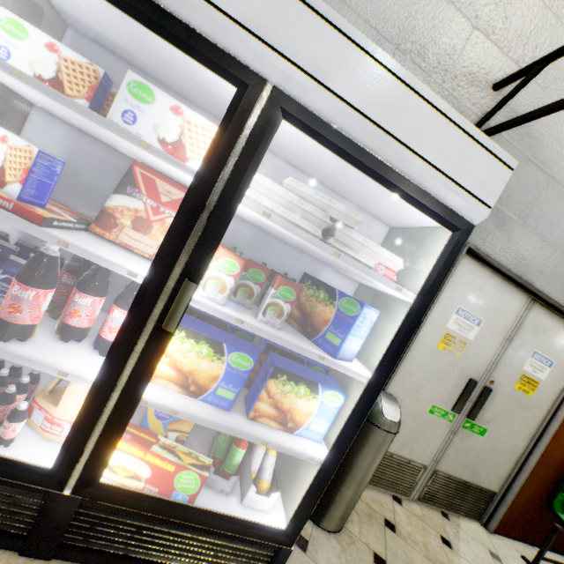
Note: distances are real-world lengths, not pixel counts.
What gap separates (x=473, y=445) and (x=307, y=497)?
239 centimetres

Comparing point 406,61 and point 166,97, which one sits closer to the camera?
point 166,97

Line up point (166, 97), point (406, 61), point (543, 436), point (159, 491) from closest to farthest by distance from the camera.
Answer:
point (166, 97) → point (159, 491) → point (406, 61) → point (543, 436)

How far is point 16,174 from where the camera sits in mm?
987

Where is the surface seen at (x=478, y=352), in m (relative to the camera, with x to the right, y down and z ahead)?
(1.81, 0.65, 2.60)

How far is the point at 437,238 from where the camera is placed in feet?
4.59

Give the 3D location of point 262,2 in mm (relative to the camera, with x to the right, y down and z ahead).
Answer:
(-64, -901, 908)

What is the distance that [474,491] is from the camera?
2895 millimetres

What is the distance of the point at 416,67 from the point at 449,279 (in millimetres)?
1620

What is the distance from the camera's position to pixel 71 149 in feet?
4.79

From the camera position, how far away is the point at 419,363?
98.3 inches

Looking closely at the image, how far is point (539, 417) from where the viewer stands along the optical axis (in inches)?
114

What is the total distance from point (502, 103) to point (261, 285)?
211 centimetres

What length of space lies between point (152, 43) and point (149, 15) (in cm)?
31

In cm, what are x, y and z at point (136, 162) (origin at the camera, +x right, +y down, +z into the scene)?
(-68, -56, 131)

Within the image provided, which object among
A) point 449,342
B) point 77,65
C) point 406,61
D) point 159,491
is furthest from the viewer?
point 449,342

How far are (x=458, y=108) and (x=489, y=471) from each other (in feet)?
11.2

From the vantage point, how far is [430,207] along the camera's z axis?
1163 mm

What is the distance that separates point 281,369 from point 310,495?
59 centimetres

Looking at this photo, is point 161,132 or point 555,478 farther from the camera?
point 555,478

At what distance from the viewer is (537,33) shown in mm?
2090

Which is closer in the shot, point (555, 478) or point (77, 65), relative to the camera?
point (77, 65)

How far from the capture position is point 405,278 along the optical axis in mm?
1479
